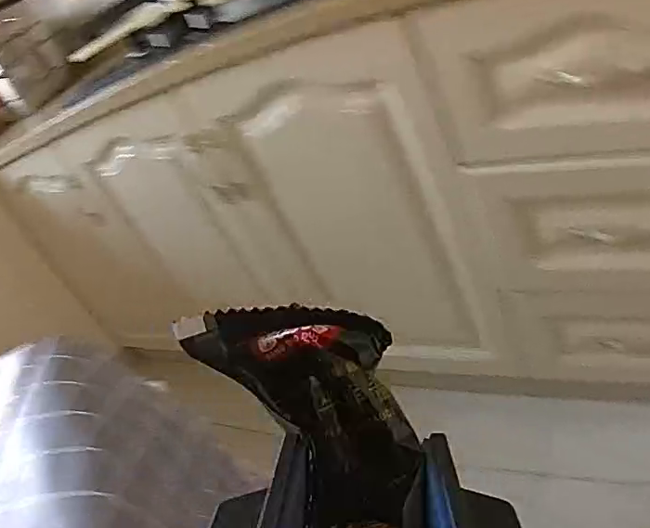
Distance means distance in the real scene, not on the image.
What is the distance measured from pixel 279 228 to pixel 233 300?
0.983 ft

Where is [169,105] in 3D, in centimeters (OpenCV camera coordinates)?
(-25.2, -25.8, 88.0)

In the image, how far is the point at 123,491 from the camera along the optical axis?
0.307 meters

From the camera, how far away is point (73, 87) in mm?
1396

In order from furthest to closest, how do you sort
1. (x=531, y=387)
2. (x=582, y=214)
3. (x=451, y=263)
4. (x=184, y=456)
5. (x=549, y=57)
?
(x=531, y=387), (x=451, y=263), (x=582, y=214), (x=549, y=57), (x=184, y=456)

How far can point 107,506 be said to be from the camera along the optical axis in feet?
0.941

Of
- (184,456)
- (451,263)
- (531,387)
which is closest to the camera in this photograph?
(184,456)

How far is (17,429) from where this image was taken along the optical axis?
1.231ft

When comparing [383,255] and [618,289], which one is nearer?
[618,289]

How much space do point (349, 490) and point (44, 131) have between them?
1.190 meters

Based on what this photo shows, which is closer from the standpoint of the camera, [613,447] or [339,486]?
[339,486]

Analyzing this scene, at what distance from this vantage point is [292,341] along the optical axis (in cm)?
12.0

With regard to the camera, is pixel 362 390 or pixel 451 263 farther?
pixel 451 263

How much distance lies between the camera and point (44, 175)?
1.209m

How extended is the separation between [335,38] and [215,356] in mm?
632

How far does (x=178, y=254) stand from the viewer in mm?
1185

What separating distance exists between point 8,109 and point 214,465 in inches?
70.83

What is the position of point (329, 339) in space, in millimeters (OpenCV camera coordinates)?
(1, 16, 121)

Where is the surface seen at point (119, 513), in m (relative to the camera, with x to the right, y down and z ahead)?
(-0.118, 0.137, 0.286)

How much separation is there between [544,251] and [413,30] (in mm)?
356

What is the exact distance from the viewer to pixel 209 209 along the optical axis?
1.031m

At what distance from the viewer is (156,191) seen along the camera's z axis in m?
1.059

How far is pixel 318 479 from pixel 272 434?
47.72 inches
